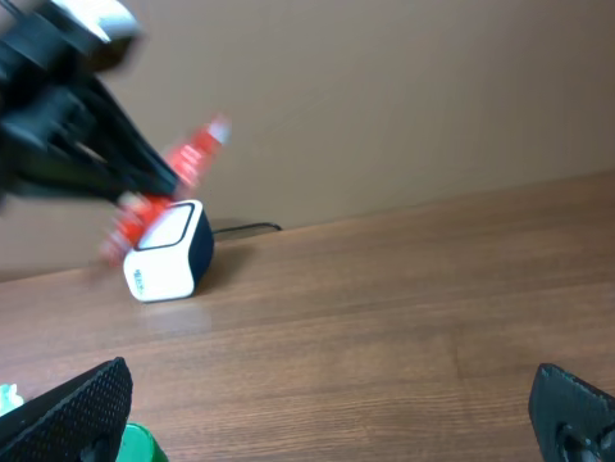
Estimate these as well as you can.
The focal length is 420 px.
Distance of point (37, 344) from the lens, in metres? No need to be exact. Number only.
0.52
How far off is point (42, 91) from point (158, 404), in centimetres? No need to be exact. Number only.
27
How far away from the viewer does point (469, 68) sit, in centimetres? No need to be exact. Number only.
53
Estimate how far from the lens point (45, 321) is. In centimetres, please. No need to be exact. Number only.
57
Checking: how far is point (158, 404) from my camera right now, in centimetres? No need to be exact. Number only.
37
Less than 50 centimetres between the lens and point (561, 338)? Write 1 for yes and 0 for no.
1
